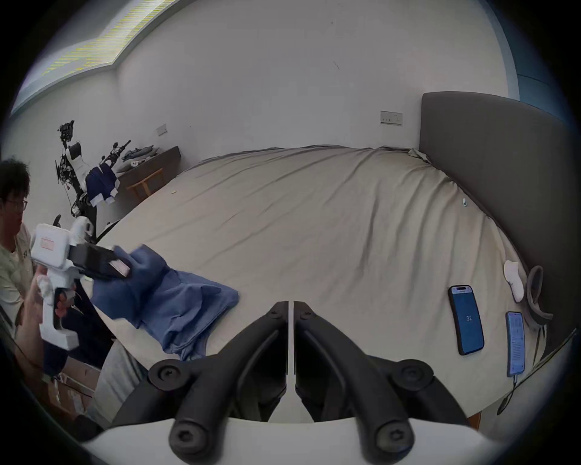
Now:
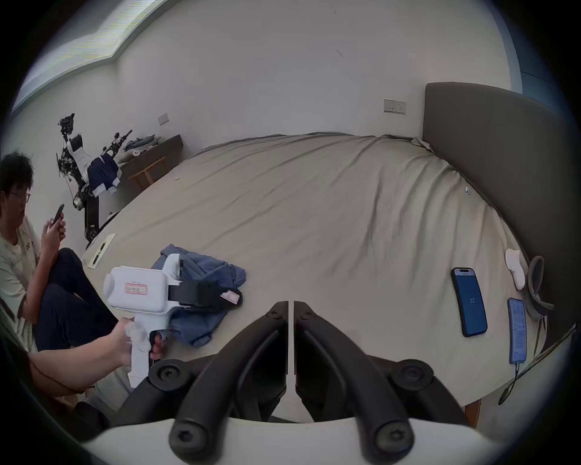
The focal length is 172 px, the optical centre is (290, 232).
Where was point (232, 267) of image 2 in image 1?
[225, 288]
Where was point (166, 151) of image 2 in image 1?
[164, 163]
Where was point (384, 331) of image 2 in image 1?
[379, 354]
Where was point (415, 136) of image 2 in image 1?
[412, 147]
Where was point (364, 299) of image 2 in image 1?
[359, 322]
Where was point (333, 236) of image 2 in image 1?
[329, 257]
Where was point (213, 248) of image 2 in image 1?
[208, 268]
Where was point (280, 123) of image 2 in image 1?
[278, 136]
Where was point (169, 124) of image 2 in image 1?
[167, 135]
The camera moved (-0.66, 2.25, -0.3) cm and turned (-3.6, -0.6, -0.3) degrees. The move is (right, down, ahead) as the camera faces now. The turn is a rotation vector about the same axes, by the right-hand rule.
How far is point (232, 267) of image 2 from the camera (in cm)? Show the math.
In image 1: (225, 288)
Lens distortion: small
Without the rotation = (225, 288) rotated by (3.6, 0.6, 0.3) degrees = (228, 276)
Shift in y = 276 - 267 = 9 px, too small to triangulate
Depth ≈ 32.3 cm
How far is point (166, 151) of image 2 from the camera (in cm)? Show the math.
In image 1: (164, 163)
Lens distortion: too large to triangulate
Depth ≈ 129.8 cm
